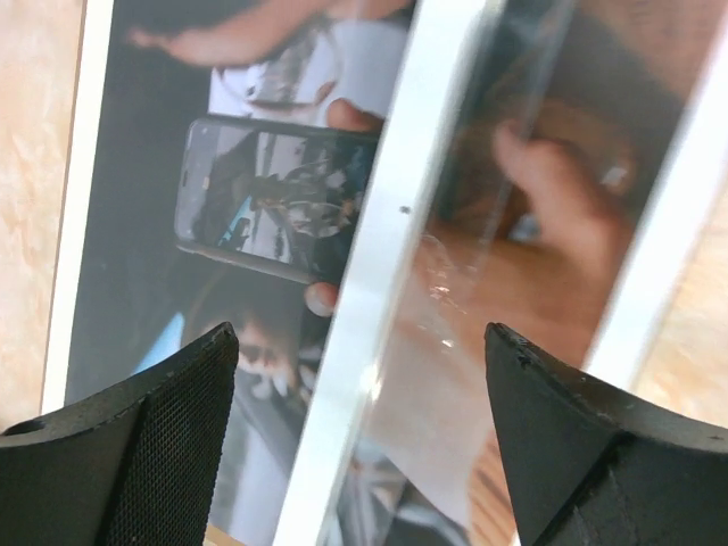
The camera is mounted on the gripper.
The estimated depth of the spot at (371, 484) from the camera is 0.239 metres.
In the real scene, the spot at (416, 241) and the spot at (267, 162) are separated by 0.081 metres, point to point.
Going straight from the spot at (32, 64) to the spot at (709, 225) covers 0.345 metres.
The picture puts the spot at (709, 225) at a depth of 0.179 metres.
The difference in camera distance, the spot at (32, 64) minus the spot at (267, 162), is 0.043 metres.
The spot at (334, 91) appears at a camera distance of 0.216 metres.
Of the spot at (416, 241) and the spot at (636, 189), nearest the camera position is the spot at (636, 189).
